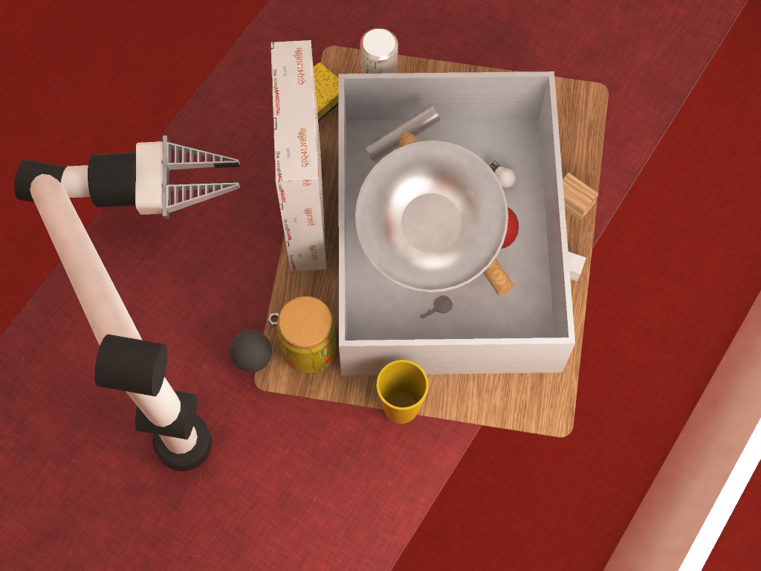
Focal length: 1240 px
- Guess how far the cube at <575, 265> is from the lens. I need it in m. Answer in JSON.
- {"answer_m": 1.72}
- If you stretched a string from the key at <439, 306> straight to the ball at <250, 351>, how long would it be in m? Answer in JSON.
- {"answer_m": 0.27}
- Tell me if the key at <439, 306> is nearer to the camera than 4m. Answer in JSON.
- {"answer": true}
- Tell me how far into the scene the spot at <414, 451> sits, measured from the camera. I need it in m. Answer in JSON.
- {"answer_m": 1.65}
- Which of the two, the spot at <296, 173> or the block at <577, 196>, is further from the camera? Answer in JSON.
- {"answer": "block at <577, 196>"}
